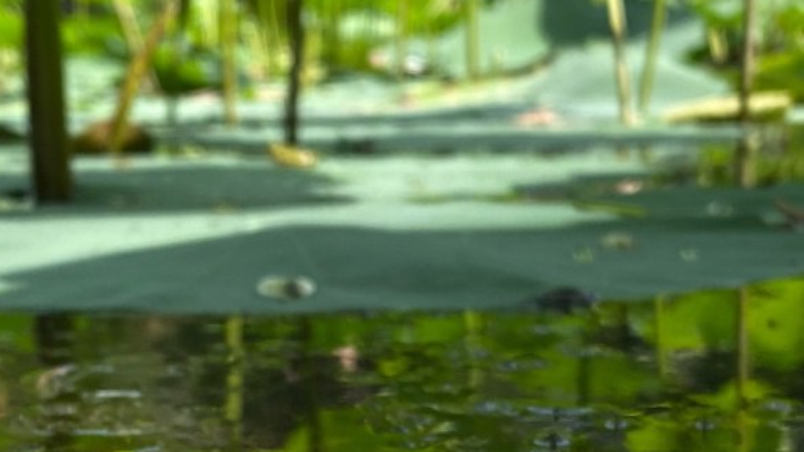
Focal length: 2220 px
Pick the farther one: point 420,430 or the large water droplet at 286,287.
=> The large water droplet at 286,287.
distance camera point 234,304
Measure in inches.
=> 29 inches.
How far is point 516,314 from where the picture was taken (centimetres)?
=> 72 centimetres.
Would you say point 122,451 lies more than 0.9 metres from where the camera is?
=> Nope.
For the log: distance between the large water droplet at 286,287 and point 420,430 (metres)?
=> 0.19 metres.
